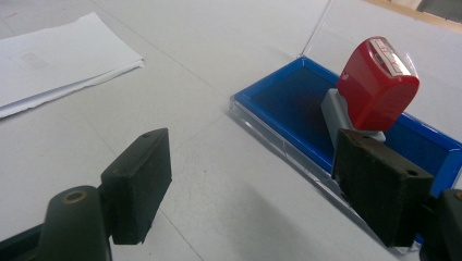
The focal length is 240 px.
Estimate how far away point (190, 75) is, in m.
0.205
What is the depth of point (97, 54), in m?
0.213
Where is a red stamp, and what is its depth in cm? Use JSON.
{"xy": [378, 84], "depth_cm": 11.4}
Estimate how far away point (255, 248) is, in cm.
12.0
